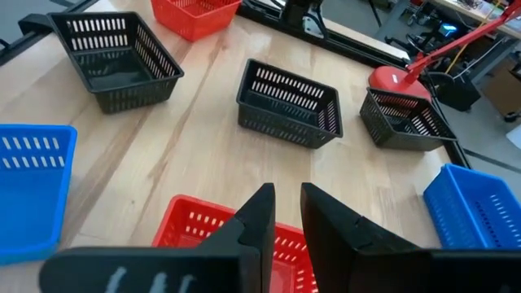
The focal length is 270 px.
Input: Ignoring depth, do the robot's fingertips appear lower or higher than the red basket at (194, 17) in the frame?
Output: Lower.
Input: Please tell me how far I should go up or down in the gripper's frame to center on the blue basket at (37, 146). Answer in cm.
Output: Down by 2.5 cm.
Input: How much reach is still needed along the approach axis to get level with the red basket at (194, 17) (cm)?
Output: 38.4 cm.
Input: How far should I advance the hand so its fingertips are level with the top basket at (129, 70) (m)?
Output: 0.303 m.
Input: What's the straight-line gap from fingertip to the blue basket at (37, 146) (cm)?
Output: 25.2 cm.
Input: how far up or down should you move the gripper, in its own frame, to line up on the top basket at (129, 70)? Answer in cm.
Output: Up by 2.9 cm.
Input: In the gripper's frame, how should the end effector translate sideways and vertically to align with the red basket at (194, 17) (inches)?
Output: Left by 4.8 in, up by 4.2 in.
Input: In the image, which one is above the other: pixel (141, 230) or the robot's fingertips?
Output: The robot's fingertips.
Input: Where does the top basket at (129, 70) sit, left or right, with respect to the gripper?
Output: Left.
